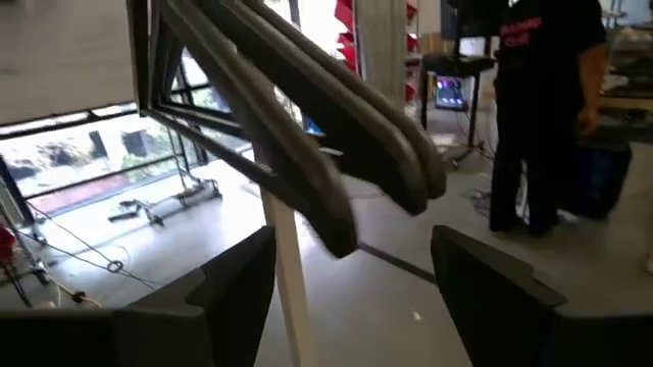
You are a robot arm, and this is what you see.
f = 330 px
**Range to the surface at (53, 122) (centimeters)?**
257.7 centimeters

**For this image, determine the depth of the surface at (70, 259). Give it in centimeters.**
230.0 centimeters

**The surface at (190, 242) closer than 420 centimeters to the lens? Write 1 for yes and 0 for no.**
1

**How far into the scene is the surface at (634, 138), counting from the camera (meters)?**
2.089 meters

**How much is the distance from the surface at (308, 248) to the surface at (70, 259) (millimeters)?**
1682 millimeters

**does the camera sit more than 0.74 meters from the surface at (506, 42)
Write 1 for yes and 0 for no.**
1

